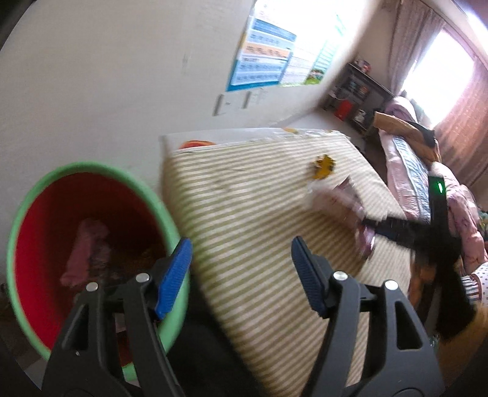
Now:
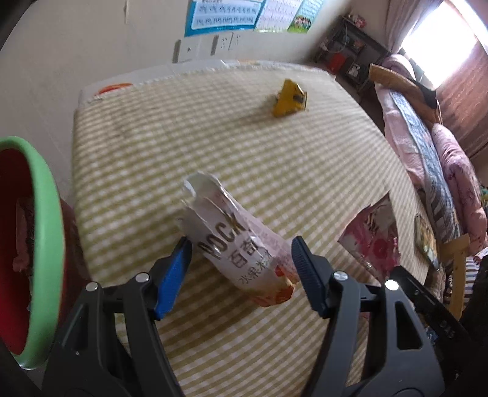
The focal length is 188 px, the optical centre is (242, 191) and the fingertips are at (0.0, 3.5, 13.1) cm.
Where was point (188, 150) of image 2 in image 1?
[271, 204]
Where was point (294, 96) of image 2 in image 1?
[328, 167]
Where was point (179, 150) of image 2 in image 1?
[265, 203]
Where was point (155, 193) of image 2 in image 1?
[257, 232]
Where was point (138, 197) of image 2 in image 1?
[246, 233]
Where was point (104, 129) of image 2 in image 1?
[206, 180]
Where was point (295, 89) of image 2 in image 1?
[329, 162]
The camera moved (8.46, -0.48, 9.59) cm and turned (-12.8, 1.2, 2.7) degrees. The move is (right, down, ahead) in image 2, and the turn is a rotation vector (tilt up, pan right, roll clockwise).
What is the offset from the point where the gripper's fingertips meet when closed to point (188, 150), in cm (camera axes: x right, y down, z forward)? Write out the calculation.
Same point in image 1: (271, 204)
Lens distortion: small
Without the rotation = (271, 204) rotated by (12.8, -1.2, -2.7) degrees = (267, 160)
Disparity in x = 267 − 188 = 79 px
Pixels from centre = 267 − 242 = 25 px
Depth = (focal length × move right − pixels from centre × move ahead) ÷ disparity = (188 × 8.46 − 25 × 9.59) ÷ 79 = (1590.48 − 239.75) ÷ 79 = 1350.73 ÷ 79 = 17.1 cm
Right of the camera ≈ -5.2 cm
Down from the camera ≈ -3.9 cm
Offset = (right, down, depth) − fingertips = (-5.2, -3.9, 17.1) − (0.0, 3.5, 13.1) = (-5.2, -7.4, 4.0) cm
Between the fingers? no
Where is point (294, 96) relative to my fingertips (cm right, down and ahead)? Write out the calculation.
Same point in image 1: (328, 167)
Lens distortion: too large to triangulate
Depth ≈ 20.4 cm
Right of the camera ≈ 6.3 cm
Down from the camera ≈ -11.6 cm
Offset = (right, down, depth) − fingertips = (6.3, -11.6, 20.4) − (0.0, 3.5, 13.1) = (6.3, -15.1, 7.3) cm
Between the fingers? no
